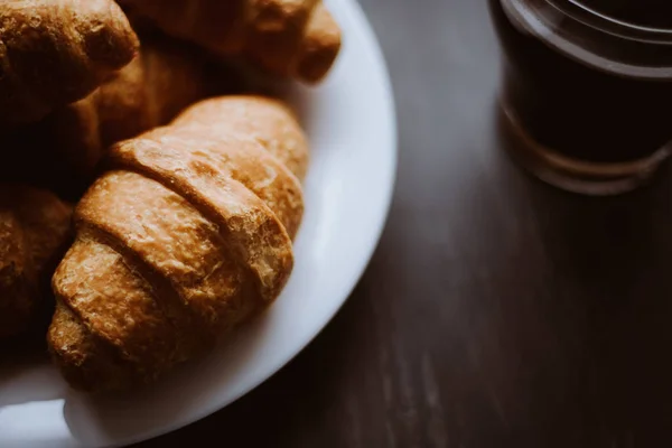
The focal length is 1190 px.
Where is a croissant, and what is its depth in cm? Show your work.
Location: (177, 242)
Edge pixels: (72, 383), (282, 105)
Size in pixels = sqrt((282 - 72)**2 + (383 - 105)**2) = 348 px
True size ~ 11.0 cm
Distance from the camera = focal length * true size / size in pixels = 1190 * 11.0 / 348 = 37.6 cm
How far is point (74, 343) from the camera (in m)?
0.36
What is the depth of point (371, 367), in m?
0.45
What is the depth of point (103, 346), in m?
0.37
